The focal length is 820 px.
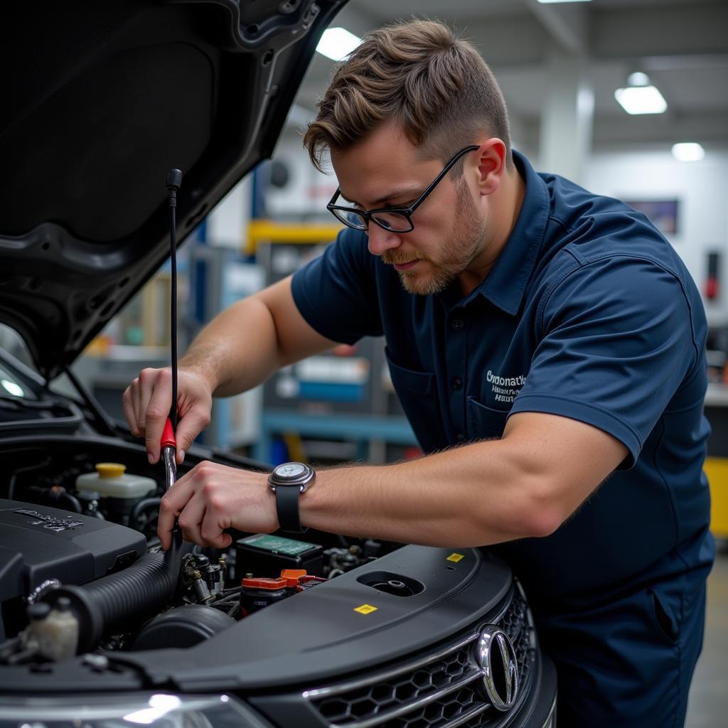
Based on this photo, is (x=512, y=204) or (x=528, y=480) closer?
(x=528, y=480)

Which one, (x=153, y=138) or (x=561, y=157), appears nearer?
(x=153, y=138)

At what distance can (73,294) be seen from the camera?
1.73 meters

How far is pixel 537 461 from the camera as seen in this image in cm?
104

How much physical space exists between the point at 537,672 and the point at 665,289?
0.62m

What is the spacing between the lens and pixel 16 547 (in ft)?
3.44

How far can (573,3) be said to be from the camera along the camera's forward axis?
6.07 meters

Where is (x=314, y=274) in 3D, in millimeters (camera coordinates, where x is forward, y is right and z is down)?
(1829, -110, -200)

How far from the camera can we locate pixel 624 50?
21.6ft

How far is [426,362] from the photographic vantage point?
63.1 inches

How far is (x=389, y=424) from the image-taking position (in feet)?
19.7

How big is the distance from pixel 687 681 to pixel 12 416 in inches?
55.4

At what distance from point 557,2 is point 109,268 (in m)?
4.86

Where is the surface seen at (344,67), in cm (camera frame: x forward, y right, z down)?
(138, -3, -50)

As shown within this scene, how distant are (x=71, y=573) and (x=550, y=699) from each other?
28.0 inches

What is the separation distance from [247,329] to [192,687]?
106cm

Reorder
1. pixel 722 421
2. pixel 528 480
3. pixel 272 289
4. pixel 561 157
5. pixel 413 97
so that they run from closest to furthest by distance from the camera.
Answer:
pixel 528 480 → pixel 413 97 → pixel 272 289 → pixel 722 421 → pixel 561 157

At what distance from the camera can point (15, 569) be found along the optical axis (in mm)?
983

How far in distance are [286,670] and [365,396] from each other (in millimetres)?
5326

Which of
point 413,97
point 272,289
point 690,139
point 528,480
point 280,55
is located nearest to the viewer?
point 528,480

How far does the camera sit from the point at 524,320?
1.34 meters

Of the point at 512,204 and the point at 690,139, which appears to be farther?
the point at 690,139

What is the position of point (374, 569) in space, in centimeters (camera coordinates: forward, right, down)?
(121, 2, 30)
